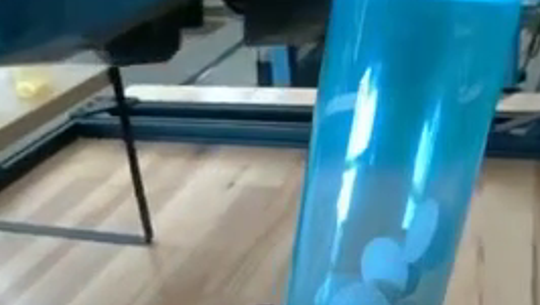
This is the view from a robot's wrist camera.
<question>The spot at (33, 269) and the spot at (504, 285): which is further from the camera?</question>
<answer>The spot at (33, 269)</answer>
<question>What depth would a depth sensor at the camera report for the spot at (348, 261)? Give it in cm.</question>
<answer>8.7 centimeters</answer>
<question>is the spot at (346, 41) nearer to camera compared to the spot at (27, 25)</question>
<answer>Yes</answer>
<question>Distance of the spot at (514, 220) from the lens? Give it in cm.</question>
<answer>50.4 centimeters</answer>
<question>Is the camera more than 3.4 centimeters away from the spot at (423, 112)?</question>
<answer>Yes</answer>
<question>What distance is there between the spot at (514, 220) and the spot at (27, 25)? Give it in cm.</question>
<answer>45.0 centimeters</answer>
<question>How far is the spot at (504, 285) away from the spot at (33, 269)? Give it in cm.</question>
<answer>35.4 centimeters</answer>
